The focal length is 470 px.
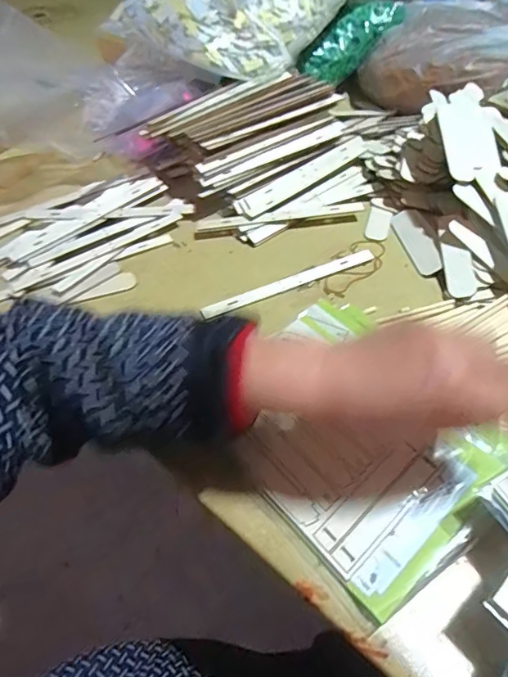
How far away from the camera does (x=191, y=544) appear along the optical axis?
3.268 feet

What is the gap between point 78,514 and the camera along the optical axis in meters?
1.049

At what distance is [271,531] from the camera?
344 mm

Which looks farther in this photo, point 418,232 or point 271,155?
point 271,155

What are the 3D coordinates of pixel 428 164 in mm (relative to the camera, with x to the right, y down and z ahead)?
(207, -207, 530)

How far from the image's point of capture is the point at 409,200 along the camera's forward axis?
1.770 feet

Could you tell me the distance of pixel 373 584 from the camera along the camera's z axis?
0.312 metres

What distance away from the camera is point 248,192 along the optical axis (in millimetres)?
552

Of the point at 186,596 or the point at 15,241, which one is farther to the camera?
the point at 186,596

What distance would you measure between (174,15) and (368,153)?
30.9 cm

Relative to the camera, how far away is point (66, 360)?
30.2cm

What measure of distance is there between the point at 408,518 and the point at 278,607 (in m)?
0.654

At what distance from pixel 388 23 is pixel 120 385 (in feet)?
2.353

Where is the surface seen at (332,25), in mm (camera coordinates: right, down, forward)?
(121, -481, 677)

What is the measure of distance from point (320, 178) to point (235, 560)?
751mm

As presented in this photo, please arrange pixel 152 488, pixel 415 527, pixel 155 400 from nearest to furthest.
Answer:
pixel 155 400, pixel 415 527, pixel 152 488

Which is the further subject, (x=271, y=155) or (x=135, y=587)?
(x=135, y=587)

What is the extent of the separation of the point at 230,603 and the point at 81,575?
319mm

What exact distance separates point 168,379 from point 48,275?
29.4 cm

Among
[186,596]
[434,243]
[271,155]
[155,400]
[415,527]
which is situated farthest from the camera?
[186,596]

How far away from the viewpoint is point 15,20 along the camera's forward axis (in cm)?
47.2

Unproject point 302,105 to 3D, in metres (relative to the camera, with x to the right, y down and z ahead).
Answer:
(0.061, -0.296, 0.567)

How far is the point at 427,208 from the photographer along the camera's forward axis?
53.3 cm
